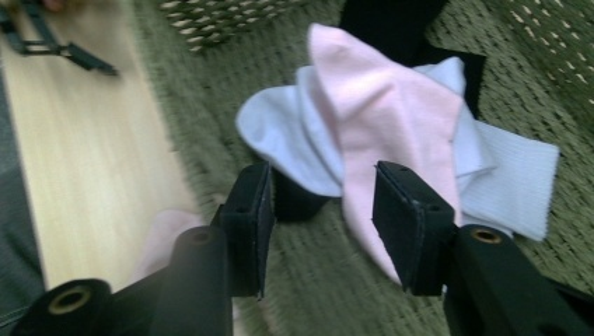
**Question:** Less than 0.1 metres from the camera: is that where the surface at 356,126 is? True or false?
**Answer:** False.

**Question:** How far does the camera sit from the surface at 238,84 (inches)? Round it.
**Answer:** 10

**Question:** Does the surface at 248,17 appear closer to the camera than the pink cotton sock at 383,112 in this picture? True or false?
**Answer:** False.

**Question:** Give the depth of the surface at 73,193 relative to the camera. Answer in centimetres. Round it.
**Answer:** 27

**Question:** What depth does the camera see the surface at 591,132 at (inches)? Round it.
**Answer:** 9

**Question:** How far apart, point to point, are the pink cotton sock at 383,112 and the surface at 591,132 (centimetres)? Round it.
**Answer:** 17

